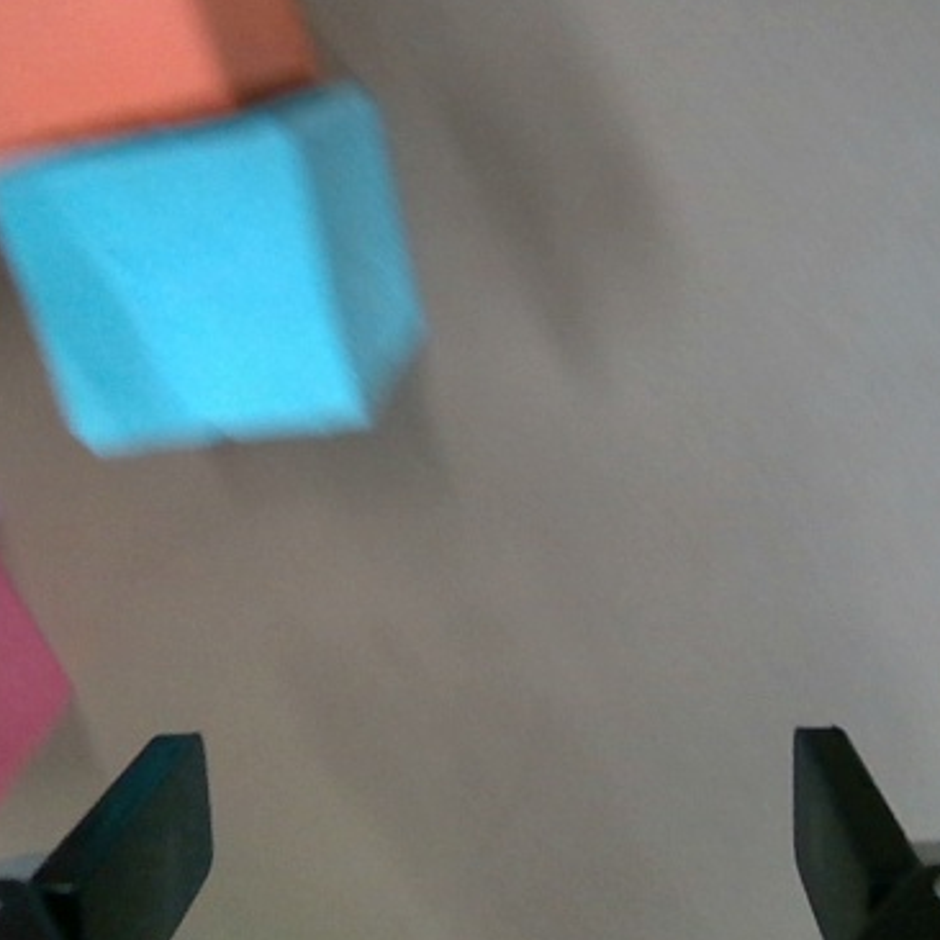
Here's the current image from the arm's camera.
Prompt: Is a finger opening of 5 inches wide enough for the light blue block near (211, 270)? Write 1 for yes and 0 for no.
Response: 1

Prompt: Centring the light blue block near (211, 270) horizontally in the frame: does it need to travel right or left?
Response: Right.

